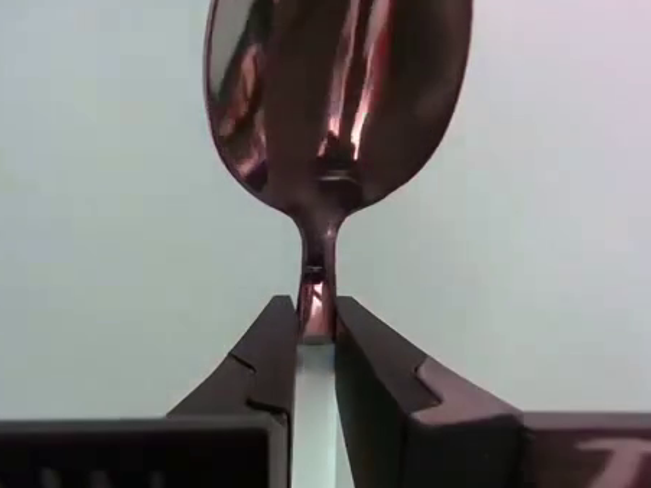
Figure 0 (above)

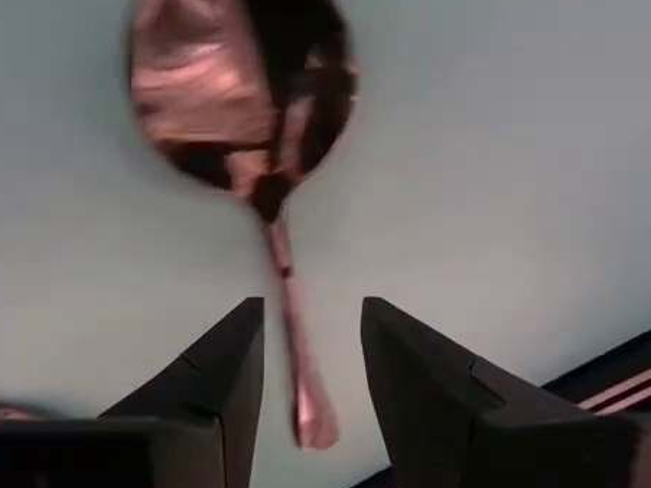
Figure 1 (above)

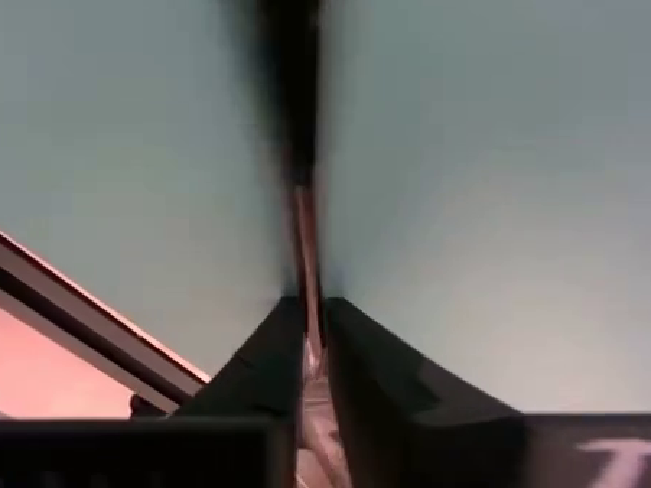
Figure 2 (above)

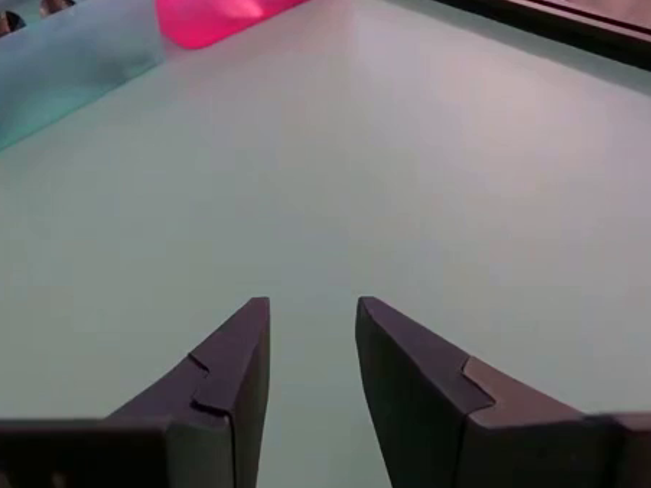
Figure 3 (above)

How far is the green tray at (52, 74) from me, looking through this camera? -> About 313 millimeters.
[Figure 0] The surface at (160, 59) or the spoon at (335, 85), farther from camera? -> I think the surface at (160, 59).
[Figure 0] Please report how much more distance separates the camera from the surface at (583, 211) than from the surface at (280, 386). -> I'd say 125 millimeters.
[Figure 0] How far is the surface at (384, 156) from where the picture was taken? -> Close to 95 millimeters.
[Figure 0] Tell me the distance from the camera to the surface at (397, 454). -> 70 millimeters or so.
